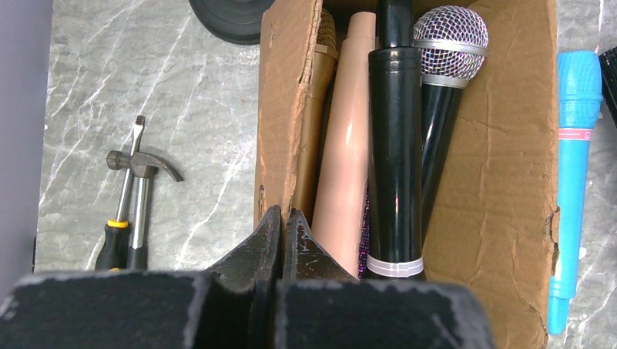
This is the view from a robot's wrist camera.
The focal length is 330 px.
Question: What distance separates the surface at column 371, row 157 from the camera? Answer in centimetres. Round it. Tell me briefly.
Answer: Measured from the camera, the surface at column 371, row 157 is 21 centimetres away.

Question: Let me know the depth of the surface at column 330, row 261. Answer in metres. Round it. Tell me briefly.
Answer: Along the camera's viewing axis, the surface at column 330, row 261 is 0.09 metres out.

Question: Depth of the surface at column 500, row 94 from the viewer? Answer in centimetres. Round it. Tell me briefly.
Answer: Along the camera's viewing axis, the surface at column 500, row 94 is 21 centimetres out.

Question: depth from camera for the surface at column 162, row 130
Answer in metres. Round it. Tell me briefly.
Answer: The estimated depth of the surface at column 162, row 130 from the camera is 0.31 metres.

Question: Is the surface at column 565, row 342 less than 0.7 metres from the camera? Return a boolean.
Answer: true

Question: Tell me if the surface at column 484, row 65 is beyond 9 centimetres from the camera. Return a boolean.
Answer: true

